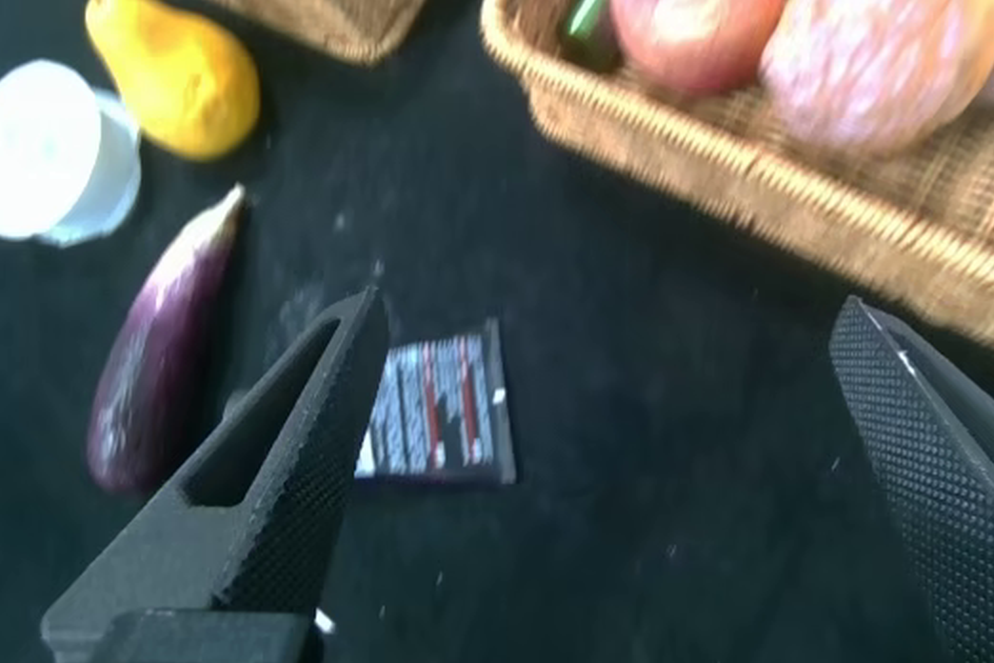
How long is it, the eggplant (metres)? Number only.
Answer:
0.157
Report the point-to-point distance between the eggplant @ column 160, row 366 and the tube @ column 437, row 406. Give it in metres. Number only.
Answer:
0.154
